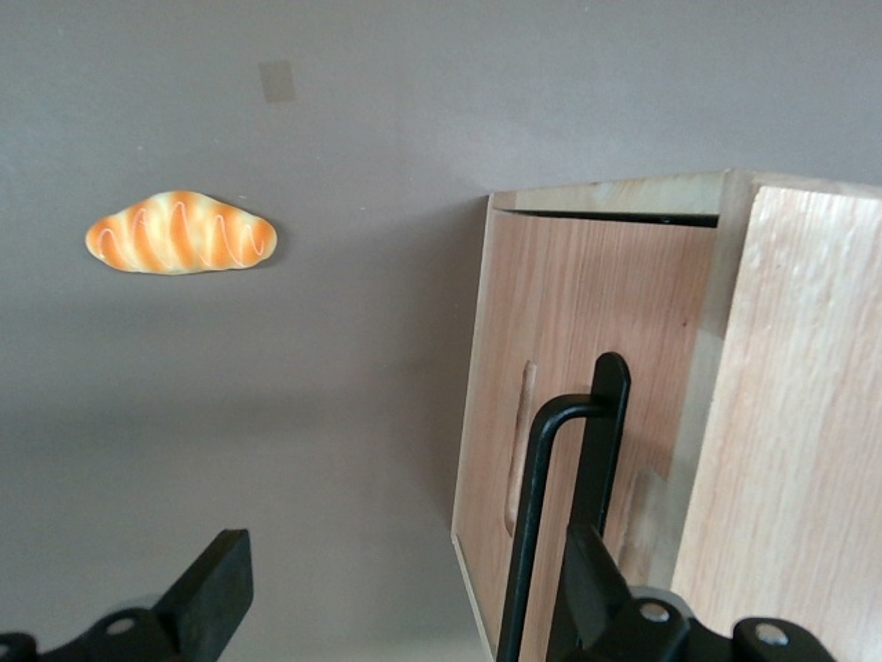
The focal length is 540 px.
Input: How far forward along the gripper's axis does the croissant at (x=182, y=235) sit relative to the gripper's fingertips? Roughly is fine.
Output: 25 cm.
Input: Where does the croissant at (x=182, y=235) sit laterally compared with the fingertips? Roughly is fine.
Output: Left: 18 cm.
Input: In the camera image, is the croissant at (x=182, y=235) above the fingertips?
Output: Yes.
